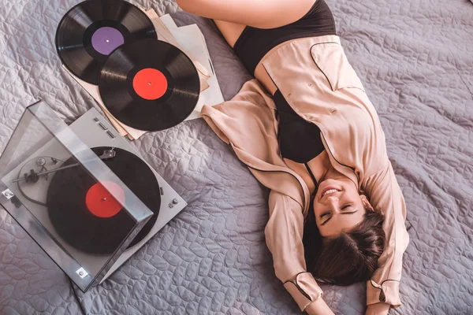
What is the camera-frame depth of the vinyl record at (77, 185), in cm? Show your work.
Edge pixels: (52, 224), (157, 182)
Real span parallel to the image plane ≈ 23.3 cm
Span in pixels = √((157 − 52)² + (224 − 182)²) = 113 px
Focal length ≈ 450 px
Depth = focal length × real span ÷ span in pixels = 450 × 23.3 ÷ 113 = 92.8 cm
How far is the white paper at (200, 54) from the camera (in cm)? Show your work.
Edge pixels: (167, 14), (194, 119)
Real span parallel to the image plane ≈ 33.5 cm
Span in pixels = √((194 − 167)² + (119 − 14)²) = 108 px
Depth = focal length × real span ÷ span in pixels = 450 × 33.5 ÷ 108 = 139.6 cm
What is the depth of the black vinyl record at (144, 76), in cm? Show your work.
Edge pixels: (98, 85), (200, 85)
Real span parallel to the image plane ≈ 28.4 cm
Span in pixels = 200 − 98 = 102 px
Depth = focal length × real span ÷ span in pixels = 450 × 28.4 ÷ 102 = 125.3 cm
